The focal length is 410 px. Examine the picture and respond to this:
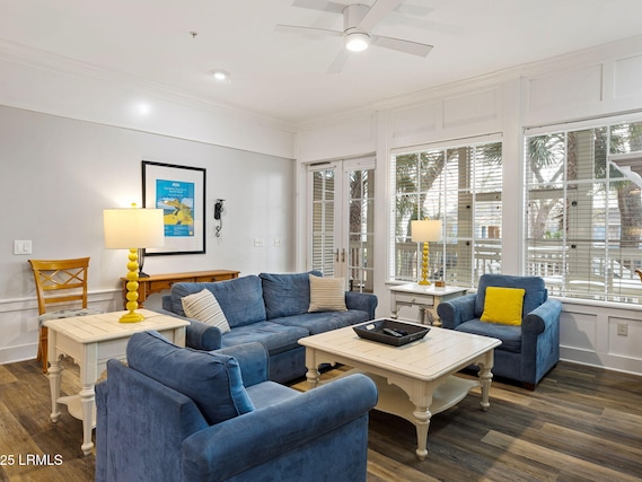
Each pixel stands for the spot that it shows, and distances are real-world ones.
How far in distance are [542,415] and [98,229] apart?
425 centimetres

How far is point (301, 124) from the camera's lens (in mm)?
6039

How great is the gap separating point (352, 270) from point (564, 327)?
8.77 feet

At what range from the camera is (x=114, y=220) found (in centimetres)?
256

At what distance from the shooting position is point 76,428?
8.32 ft

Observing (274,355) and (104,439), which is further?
(274,355)

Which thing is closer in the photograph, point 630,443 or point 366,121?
point 630,443

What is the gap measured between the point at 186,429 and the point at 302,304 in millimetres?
2760

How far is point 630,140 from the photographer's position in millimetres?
3459

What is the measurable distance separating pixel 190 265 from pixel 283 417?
3843 mm

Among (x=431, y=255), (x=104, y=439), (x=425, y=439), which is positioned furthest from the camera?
(x=431, y=255)

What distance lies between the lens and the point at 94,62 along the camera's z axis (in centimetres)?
398

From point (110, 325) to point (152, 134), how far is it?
2778 mm

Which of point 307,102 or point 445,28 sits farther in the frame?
point 307,102

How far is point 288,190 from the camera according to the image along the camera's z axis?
612 centimetres

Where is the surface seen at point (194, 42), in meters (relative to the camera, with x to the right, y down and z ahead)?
(-1.09, -1.71, 3.55)

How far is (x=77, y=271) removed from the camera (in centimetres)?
408

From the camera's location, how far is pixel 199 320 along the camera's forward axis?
304 centimetres

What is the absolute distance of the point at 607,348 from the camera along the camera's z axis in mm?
3528

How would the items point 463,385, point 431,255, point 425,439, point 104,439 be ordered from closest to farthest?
point 104,439 → point 425,439 → point 463,385 → point 431,255

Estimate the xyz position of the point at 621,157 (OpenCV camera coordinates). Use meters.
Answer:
(0.69, -0.19, 0.91)

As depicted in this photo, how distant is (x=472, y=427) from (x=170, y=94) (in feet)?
14.7

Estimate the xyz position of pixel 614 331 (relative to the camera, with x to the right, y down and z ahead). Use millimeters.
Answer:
(2584, 794, 3500)
